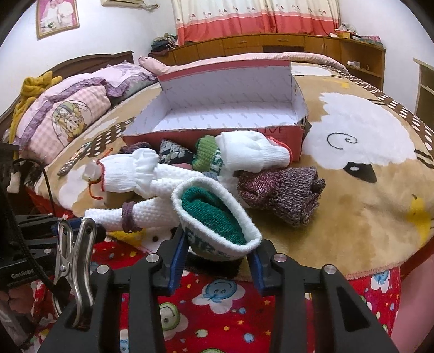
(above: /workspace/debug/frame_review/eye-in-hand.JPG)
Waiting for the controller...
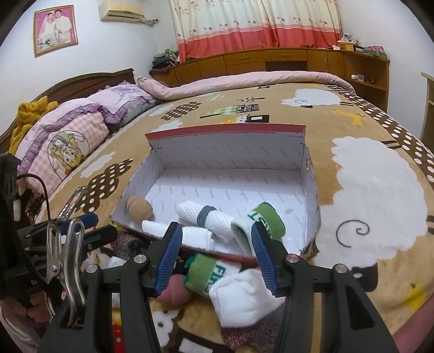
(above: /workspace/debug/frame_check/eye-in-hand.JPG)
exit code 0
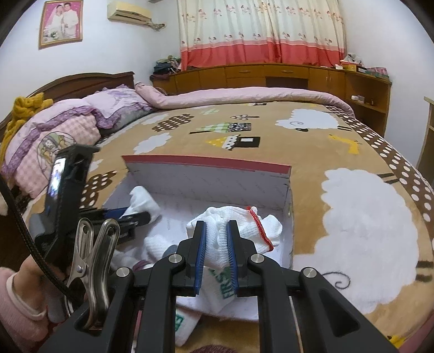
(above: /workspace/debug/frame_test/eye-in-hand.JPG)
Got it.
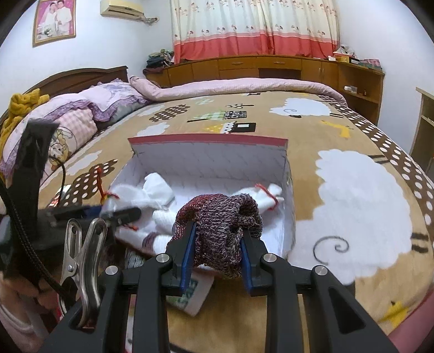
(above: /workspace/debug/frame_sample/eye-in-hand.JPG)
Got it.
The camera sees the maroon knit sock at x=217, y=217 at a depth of 10 cm.
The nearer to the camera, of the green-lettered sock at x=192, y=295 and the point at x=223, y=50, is the green-lettered sock at x=192, y=295.
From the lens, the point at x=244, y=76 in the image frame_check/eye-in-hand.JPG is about 113 cm away.
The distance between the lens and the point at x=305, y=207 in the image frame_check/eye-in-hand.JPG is 21 cm.
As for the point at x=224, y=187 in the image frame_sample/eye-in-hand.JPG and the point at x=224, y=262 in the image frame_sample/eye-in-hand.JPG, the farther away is the point at x=224, y=187 in the image frame_sample/eye-in-hand.JPG.
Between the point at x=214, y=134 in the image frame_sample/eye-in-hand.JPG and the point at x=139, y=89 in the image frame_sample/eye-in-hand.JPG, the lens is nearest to the point at x=214, y=134 in the image frame_sample/eye-in-hand.JPG.
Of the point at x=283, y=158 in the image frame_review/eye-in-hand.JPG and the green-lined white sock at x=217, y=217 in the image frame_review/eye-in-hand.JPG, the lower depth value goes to the green-lined white sock at x=217, y=217 in the image frame_review/eye-in-hand.JPG.
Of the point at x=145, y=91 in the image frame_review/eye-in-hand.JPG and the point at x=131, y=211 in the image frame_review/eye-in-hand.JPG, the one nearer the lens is the point at x=131, y=211 in the image frame_review/eye-in-hand.JPG.
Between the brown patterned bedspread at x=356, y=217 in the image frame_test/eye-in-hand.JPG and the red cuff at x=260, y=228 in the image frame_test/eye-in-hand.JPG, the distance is 21 cm.
